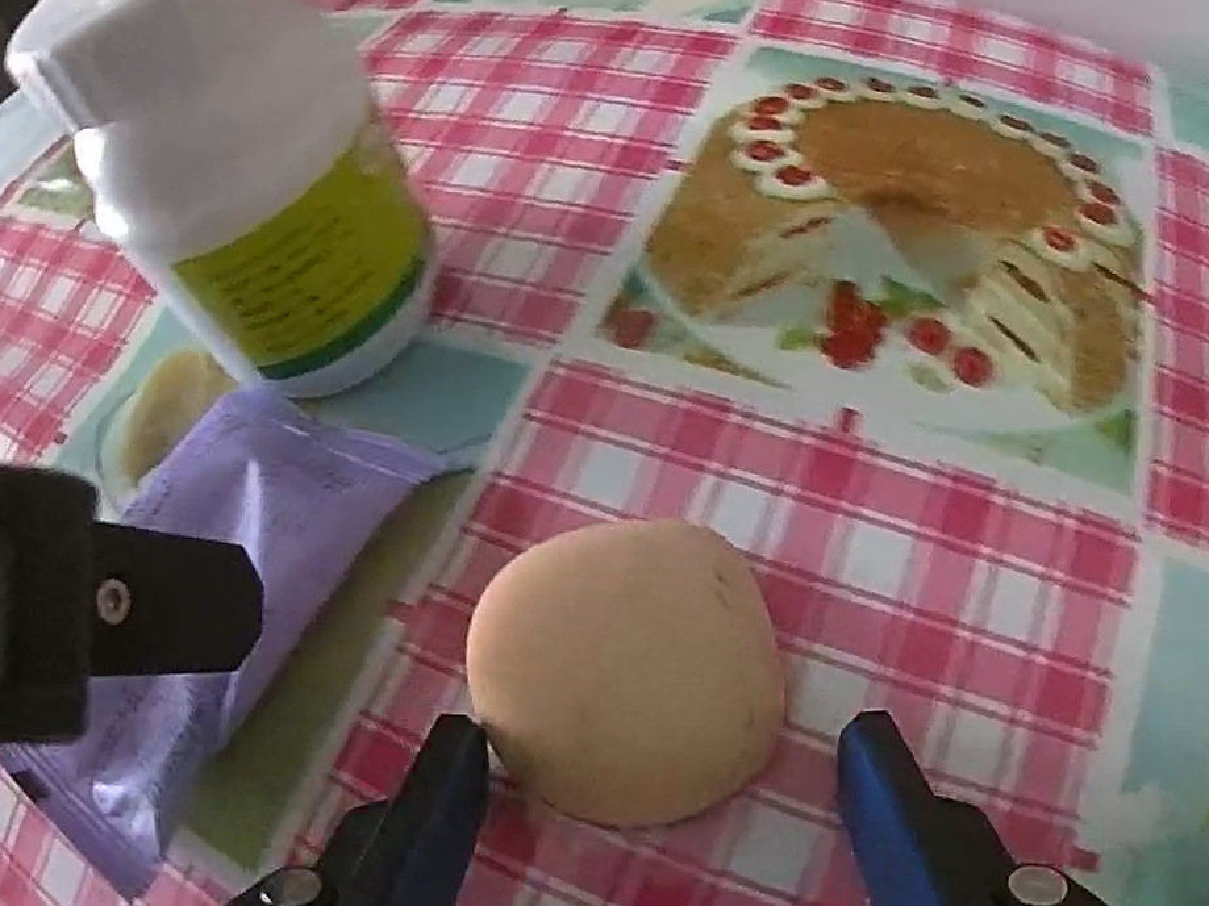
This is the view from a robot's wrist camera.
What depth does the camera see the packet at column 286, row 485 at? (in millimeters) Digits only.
141
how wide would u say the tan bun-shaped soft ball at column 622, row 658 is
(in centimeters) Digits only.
4.7
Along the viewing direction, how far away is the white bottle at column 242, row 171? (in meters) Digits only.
0.112
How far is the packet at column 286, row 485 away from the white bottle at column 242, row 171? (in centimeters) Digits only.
5.9
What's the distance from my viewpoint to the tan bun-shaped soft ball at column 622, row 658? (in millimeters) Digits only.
118
